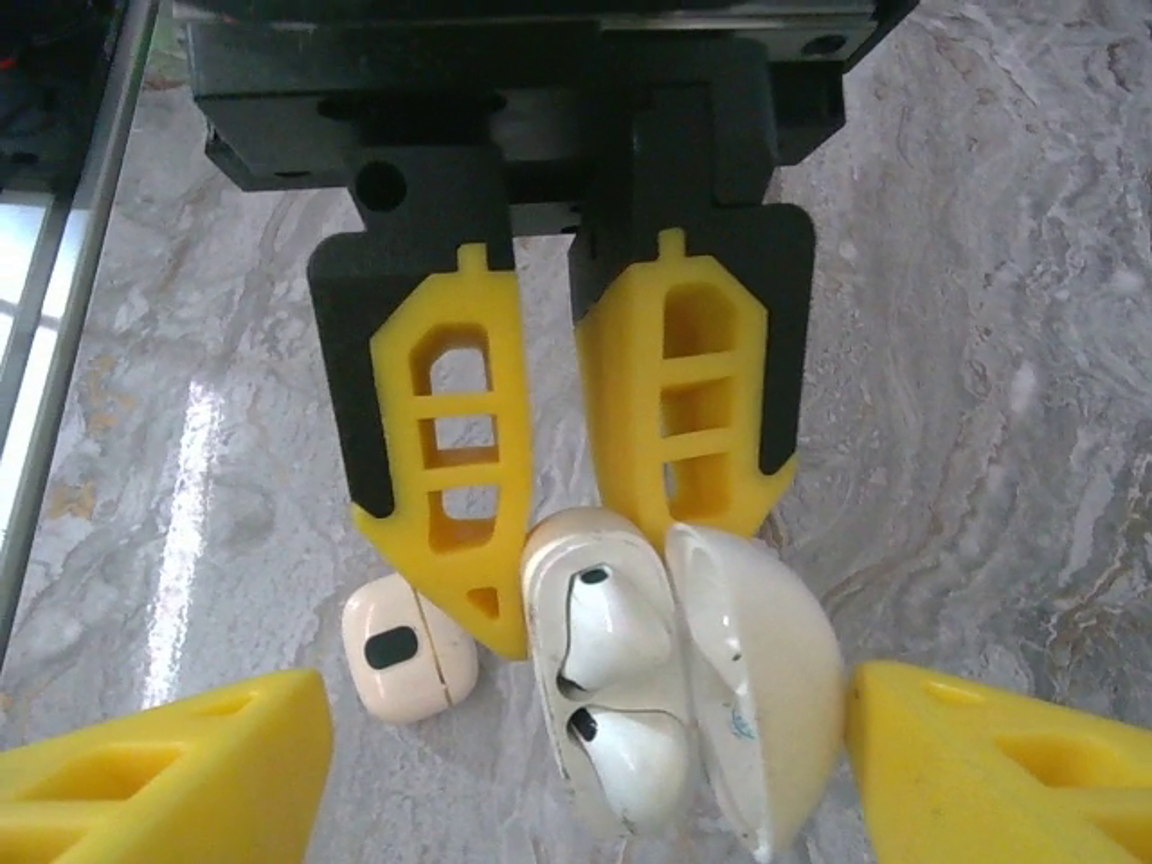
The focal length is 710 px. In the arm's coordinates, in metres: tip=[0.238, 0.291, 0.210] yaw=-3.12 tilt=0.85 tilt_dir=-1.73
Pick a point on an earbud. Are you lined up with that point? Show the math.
Earbud: at (638, 747)
Going straight down, the gripper lands at: (586, 698)
Error right in the picture ≈ 0.008 m
Error up in the picture ≈ -0.006 m
Picture right, in the arm's axes = (cos(yaw), sin(yaw)) = (cos(-3.12), sin(-3.12)) = (-1.000, -0.022)
Picture up, in the arm's axes = (-sin(yaw), cos(yaw)) = (0.022, -1.000)
Move = error right * picture right + error up * picture up = 0.008 * (-1.000, -0.022) + (-0.006) * (0.022, -1.000) = (-0.008, 0.006) m
Goal = tip + move = (0.238, 0.291) + (-0.008, 0.006) = (0.230, 0.297) m
Length of the move = sqrt((-0.008)^2 + 0.006^2) = 0.010 m
Lined up (within 0.02 m)? 0.010 < 0.02, so yes
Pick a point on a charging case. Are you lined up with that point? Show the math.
Charging case: at (749, 683)
Going straight down, the gripper lands at: (586, 698)
Error right in the picture ≈ 0.017 m
Error up in the picture ≈ 0.002 m
Picture right, in the arm's axes = (cos(yaw), sin(yaw)) = (cos(-3.12), sin(-3.12)) = (-1.000, -0.022)
Picture up, in the arm's axes = (-sin(yaw), cos(yaw)) = (0.022, -1.000)
Move = error right * picture right + error up * picture up = 0.017 * (-1.000, -0.022) + 0.002 * (0.022, -1.000) = (-0.017, -0.002) m
Goal = tip + move = (0.238, 0.291) + (-0.017, -0.002) = (0.221, 0.289) m
Length of the move = sqrt((-0.017)^2 + (-0.002)^2) = 0.017 m
Lined up (within 0.02 m)? 0.017 < 0.02, so yes
